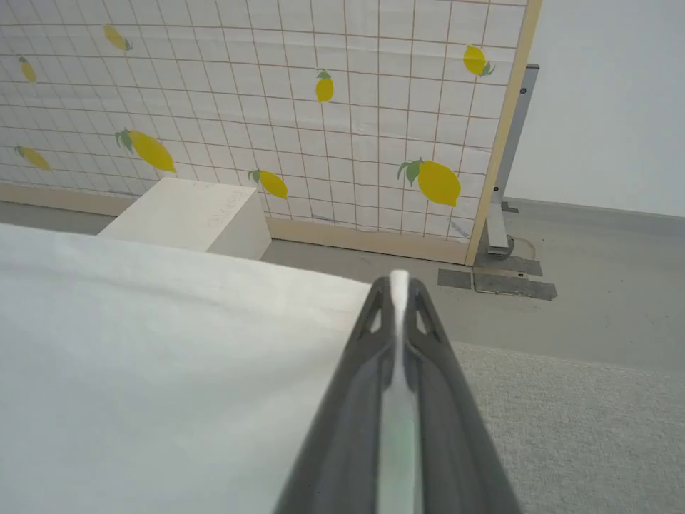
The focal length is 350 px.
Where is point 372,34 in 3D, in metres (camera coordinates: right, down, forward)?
(0.043, -0.319, 0.494)

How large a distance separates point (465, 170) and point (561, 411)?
48.2cm

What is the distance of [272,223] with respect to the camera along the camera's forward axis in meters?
0.813

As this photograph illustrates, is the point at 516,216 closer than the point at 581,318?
No

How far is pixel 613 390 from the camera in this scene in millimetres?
196

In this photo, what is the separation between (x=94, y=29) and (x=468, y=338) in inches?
32.43

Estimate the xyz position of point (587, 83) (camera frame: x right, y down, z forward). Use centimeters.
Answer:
(45.1, -32.1, 58.6)

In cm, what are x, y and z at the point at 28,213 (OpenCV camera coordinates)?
(-82.3, -11.5, 99.4)

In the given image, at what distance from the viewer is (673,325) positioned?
579 millimetres

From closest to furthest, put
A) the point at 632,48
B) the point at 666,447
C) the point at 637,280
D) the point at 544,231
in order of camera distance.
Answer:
the point at 666,447 → the point at 632,48 → the point at 637,280 → the point at 544,231

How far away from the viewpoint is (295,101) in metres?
0.599

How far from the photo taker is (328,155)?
652 mm

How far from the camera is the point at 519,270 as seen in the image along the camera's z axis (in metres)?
0.710

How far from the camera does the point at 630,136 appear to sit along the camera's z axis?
2.039ft

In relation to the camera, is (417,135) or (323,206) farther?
(323,206)

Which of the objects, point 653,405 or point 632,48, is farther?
point 632,48

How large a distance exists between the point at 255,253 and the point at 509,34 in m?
0.611

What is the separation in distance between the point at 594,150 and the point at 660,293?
32.5 cm

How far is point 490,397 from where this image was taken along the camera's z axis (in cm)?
19.3

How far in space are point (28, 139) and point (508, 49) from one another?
1.003 metres

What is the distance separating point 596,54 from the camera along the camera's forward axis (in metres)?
0.552

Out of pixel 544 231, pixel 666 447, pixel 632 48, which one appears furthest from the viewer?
pixel 544 231

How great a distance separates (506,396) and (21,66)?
38.25 inches
